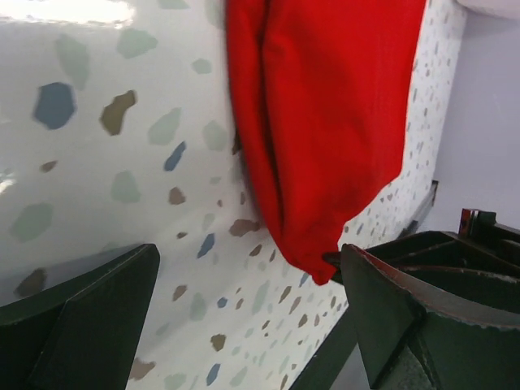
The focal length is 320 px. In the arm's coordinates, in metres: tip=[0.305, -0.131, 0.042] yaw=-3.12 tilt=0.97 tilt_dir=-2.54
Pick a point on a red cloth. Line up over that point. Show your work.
Red cloth: at (320, 68)
Where the gripper would land: (193, 225)
Offset right in the picture ~ 0.075 m
Offset up in the picture ~ 0.080 m
Picture right, in the arm's axes = (cos(yaw), sin(yaw)) = (cos(-3.12), sin(-3.12)) = (-1.000, -0.022)
Picture up, in the arm's axes = (-sin(yaw), cos(yaw)) = (0.022, -1.000)
Move = offset right * picture right + offset up * picture up = 0.075 * (-1.000, -0.022) + 0.080 * (0.022, -1.000) = (-0.073, -0.082) m
Goal = tip + move = (0.305, -0.131) + (-0.073, -0.082) = (0.232, -0.213) m
Length of the move = sqrt((-0.073)**2 + (-0.082)**2) = 0.110 m
Lined up already (within 0.02 m)? 0.110 >= 0.02, so no
